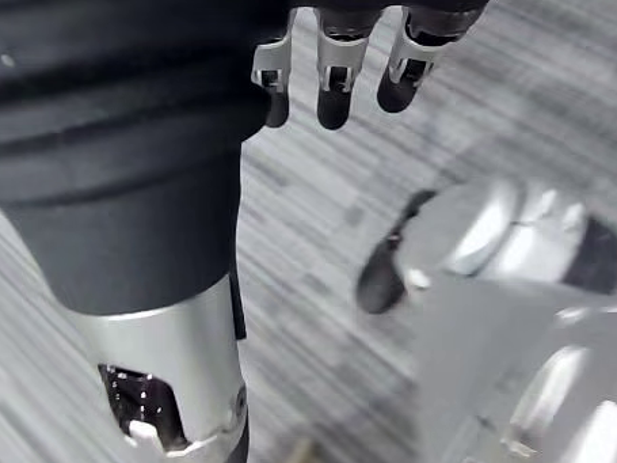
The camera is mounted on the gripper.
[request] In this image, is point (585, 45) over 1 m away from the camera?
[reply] no
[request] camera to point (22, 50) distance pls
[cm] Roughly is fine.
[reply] ~4 cm
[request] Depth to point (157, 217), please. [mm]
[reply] ~59 mm
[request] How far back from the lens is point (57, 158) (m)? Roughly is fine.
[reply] ~0.05 m
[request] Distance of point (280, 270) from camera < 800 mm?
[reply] yes
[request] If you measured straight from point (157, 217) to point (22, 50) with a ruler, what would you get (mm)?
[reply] ~26 mm
